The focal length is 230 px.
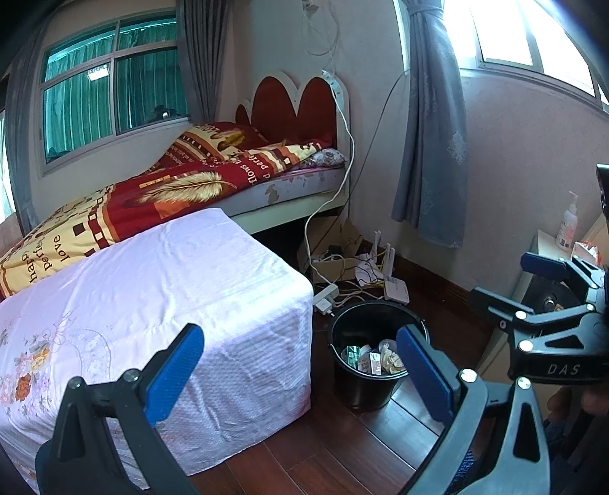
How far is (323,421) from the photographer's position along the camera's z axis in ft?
1.71

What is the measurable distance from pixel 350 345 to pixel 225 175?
0.70 meters

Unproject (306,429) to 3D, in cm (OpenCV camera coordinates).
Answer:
(2.5, 45.1, 50.3)

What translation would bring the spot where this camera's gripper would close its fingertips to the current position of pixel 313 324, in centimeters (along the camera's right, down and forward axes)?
(5.9, 20.4, 71.3)

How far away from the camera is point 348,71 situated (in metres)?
0.85

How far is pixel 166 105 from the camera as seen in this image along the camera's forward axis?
1.68 m

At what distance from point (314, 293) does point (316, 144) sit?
66.6 centimetres

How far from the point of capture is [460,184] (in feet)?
1.85

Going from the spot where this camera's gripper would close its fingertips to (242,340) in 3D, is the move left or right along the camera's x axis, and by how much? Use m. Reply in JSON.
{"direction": "left", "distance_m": 0.072}

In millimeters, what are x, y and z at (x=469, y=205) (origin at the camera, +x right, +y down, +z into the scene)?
(650, -206, 691)

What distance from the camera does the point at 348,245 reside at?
1.10 m

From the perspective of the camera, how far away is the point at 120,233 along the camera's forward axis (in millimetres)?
577

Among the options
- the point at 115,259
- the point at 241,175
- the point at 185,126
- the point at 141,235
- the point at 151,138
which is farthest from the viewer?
the point at 185,126

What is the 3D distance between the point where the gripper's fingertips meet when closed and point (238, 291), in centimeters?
22.4

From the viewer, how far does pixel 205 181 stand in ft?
2.43

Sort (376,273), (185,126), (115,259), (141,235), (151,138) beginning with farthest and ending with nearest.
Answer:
1. (185,126)
2. (151,138)
3. (376,273)
4. (141,235)
5. (115,259)

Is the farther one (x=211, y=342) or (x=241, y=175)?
(x=241, y=175)

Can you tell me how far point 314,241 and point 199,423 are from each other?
1.01 metres

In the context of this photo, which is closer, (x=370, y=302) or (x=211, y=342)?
(x=211, y=342)

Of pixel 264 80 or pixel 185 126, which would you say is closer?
pixel 264 80

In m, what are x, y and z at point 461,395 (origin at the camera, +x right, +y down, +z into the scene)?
(0.063, 0.052, 0.061)

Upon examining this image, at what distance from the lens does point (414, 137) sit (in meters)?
0.64

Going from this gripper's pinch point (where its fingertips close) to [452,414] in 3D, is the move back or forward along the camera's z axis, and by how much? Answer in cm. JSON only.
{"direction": "back", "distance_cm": 7.3}

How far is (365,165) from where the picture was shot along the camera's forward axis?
3.409ft

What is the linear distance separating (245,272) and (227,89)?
2.23 m

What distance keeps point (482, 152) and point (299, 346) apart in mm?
859

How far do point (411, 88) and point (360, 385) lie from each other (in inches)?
34.98
